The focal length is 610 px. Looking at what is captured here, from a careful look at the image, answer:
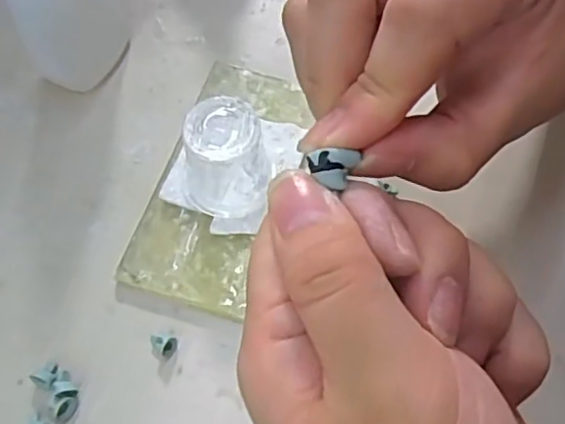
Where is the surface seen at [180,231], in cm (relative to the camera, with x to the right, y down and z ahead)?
(-4.0, 0.8, 24.2)

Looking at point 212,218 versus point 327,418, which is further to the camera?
point 212,218

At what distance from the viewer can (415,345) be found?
0.12 meters

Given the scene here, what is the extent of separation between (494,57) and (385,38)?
3.7cm

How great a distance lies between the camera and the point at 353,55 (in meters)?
0.15

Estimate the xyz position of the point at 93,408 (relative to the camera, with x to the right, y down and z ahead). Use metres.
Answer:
(-0.067, 0.070, 0.222)

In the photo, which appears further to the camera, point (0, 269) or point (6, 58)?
point (6, 58)

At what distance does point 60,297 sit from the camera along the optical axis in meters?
0.24

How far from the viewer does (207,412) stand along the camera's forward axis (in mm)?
219

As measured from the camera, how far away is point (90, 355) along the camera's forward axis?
0.23 metres

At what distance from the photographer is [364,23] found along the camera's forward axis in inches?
5.64

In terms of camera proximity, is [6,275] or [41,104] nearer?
[6,275]

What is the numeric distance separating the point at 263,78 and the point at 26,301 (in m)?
0.13

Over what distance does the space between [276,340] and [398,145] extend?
0.05 meters

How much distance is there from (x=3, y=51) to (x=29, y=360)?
14.1 cm

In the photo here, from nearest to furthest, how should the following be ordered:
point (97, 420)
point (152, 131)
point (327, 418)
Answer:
1. point (327, 418)
2. point (97, 420)
3. point (152, 131)

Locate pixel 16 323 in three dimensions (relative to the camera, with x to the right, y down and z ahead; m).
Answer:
(-0.100, 0.042, 0.235)

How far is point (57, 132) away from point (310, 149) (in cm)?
16.2

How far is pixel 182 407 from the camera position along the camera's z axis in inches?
8.68

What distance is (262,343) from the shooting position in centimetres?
14.0

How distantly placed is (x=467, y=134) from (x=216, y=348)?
0.415ft

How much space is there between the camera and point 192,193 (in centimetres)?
24.6

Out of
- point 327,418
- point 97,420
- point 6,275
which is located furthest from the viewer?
point 6,275
